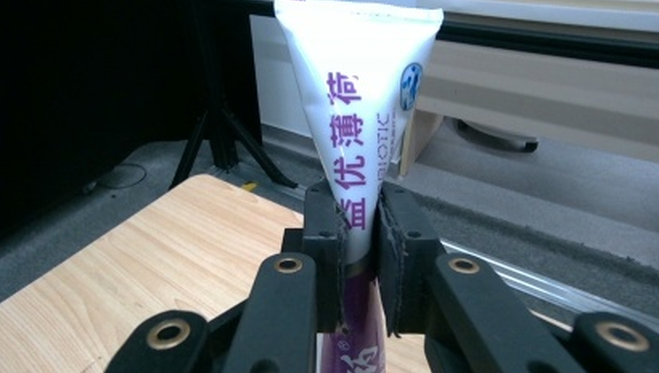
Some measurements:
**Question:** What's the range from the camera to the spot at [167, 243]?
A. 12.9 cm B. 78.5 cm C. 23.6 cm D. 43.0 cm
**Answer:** D. 43.0 cm

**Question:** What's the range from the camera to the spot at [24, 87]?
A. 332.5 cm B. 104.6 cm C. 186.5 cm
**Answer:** B. 104.6 cm

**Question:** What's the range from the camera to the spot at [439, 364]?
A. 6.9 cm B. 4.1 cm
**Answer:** A. 6.9 cm

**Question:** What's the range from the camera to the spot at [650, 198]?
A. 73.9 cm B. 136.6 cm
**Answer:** B. 136.6 cm

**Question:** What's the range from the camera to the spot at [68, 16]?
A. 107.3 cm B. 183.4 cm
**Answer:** A. 107.3 cm

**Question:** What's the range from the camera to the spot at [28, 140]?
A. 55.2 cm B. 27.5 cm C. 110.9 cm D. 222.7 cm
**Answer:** C. 110.9 cm

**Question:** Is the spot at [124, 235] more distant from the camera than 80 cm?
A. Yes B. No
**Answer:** B. No

